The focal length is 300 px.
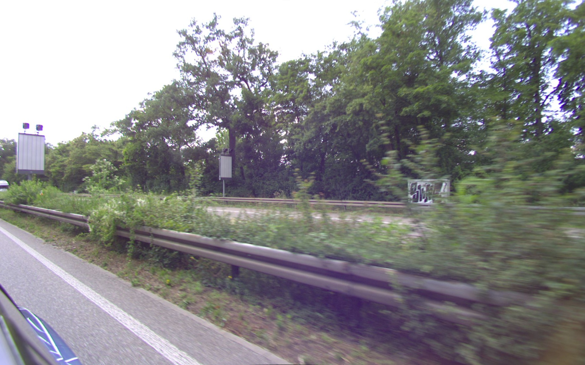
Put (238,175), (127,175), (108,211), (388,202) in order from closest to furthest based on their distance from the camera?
(108,211)
(388,202)
(238,175)
(127,175)

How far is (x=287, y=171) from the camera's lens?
26347 mm

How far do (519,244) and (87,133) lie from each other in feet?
228

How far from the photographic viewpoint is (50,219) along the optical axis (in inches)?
463

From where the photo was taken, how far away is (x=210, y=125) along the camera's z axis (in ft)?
93.6

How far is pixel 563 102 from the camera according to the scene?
26520 millimetres

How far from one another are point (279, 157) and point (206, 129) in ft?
24.0

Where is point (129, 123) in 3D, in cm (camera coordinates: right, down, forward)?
(-2044, -727, 3905)

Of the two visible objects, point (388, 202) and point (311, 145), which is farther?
point (311, 145)

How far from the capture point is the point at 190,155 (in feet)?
111

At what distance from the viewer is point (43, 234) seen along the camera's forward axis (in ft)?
30.8

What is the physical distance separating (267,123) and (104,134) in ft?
156

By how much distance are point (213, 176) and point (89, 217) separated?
26.4m

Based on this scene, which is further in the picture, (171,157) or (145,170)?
(145,170)

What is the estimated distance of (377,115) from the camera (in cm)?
1714

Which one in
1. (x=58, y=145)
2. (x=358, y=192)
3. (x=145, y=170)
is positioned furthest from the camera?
(x=58, y=145)

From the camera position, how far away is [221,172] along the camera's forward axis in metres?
29.1

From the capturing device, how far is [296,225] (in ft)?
42.5

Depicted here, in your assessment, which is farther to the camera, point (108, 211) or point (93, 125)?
point (93, 125)

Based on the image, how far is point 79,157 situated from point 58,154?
21398 millimetres

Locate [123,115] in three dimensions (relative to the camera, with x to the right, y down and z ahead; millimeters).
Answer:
(-20989, -8171, 38865)

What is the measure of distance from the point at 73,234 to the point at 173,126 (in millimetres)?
22244

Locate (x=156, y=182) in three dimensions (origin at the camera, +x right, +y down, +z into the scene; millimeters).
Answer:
(-18890, 89, 43569)
